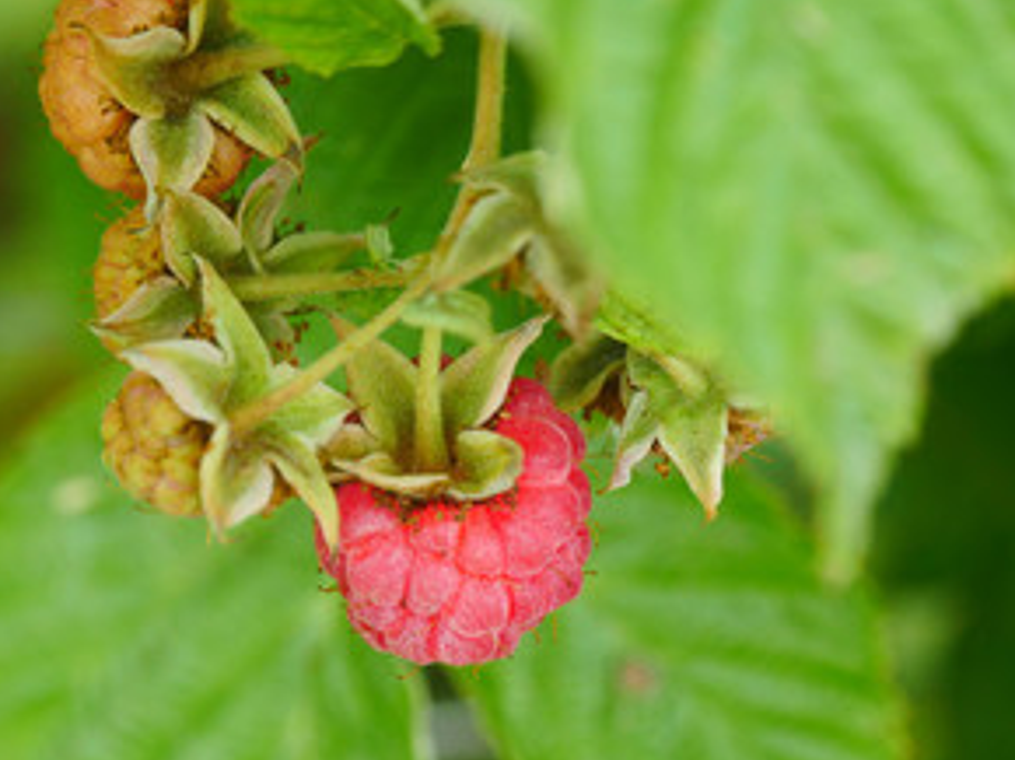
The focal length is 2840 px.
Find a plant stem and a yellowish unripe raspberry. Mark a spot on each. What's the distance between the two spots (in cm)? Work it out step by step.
Plant stem: pixel (421, 271), depth ≈ 18.4 cm
Yellowish unripe raspberry: pixel (155, 446), depth ≈ 19.2 cm
Offset across the image ≈ 2.1 cm
Depth offset = 19.2 - 18.4 = 0.8 cm
Straight-line distance = sqrt(offset across the image^2 + depth offset^2) = sqrt(2.1^2 + 0.8^2) = 2.2 cm
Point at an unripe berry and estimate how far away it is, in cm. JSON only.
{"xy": [85, 78], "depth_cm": 19.4}
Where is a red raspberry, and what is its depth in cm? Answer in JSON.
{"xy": [470, 548], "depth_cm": 19.0}
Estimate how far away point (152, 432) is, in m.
0.19
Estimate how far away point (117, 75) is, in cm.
19.0
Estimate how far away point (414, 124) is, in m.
0.21
